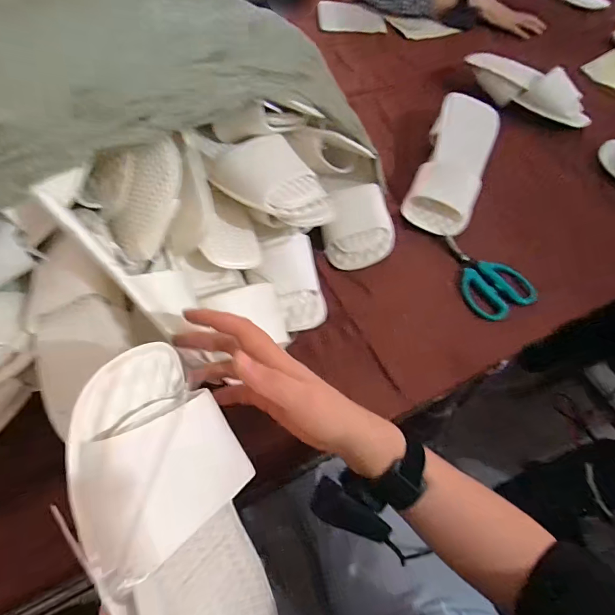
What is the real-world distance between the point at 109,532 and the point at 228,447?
8.4cm

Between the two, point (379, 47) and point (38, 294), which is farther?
point (379, 47)

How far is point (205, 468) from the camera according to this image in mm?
253

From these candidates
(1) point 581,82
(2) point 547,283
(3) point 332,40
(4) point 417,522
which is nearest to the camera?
(4) point 417,522

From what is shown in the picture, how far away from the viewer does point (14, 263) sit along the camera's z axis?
0.397 m

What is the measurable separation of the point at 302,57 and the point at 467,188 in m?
0.315

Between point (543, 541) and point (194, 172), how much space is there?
1.566 feet

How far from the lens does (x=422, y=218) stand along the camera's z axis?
0.618 m

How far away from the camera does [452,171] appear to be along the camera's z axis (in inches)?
25.29

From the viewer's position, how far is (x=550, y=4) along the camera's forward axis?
1.120m

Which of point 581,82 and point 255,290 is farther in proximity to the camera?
point 581,82

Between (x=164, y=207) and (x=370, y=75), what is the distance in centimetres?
70.3

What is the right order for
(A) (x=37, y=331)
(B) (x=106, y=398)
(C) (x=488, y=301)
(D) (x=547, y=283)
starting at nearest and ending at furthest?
(B) (x=106, y=398)
(A) (x=37, y=331)
(C) (x=488, y=301)
(D) (x=547, y=283)

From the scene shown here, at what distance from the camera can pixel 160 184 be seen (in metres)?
0.408

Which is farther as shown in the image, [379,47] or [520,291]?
[379,47]

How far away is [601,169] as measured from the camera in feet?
2.296

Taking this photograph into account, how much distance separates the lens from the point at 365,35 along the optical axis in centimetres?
96.9

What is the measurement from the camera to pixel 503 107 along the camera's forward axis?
767mm

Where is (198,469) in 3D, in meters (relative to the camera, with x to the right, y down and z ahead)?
(-0.068, 0.101, 0.249)

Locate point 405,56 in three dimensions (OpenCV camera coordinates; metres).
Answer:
(0.216, -0.555, 0.883)

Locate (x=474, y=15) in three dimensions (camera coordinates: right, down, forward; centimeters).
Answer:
(41.2, -71.9, 98.3)

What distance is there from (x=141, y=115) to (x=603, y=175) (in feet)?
2.442

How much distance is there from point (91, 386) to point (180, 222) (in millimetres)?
260
